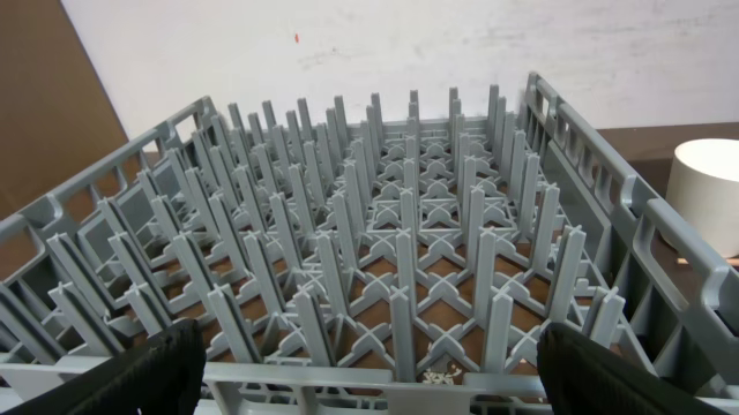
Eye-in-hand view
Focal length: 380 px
The along-axis distance from the fingertips to the cup near 704,173 works out to 18.9 cm.
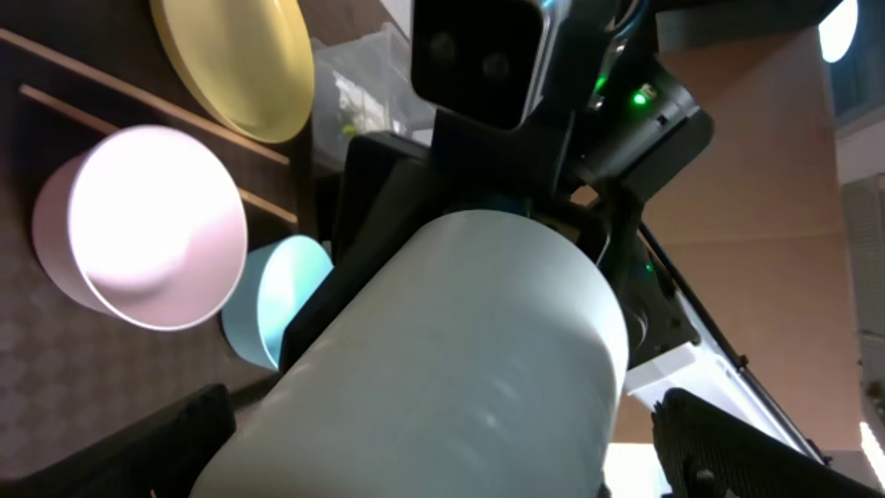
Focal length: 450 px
The along-axis distance from the fingertips to the chopstick near 62,108 works out to 19.1 cm.
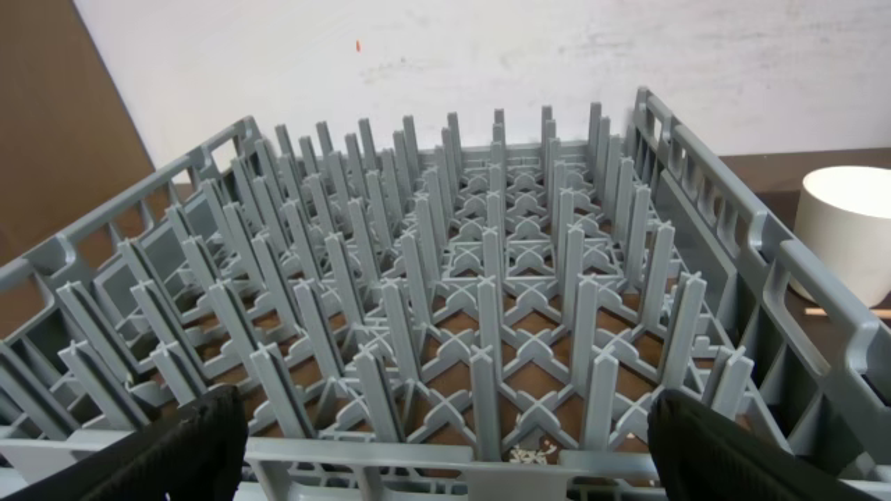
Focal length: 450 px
The along-axis distance from the fingertips to the cup near 842,220 works out to 19.3 cm.
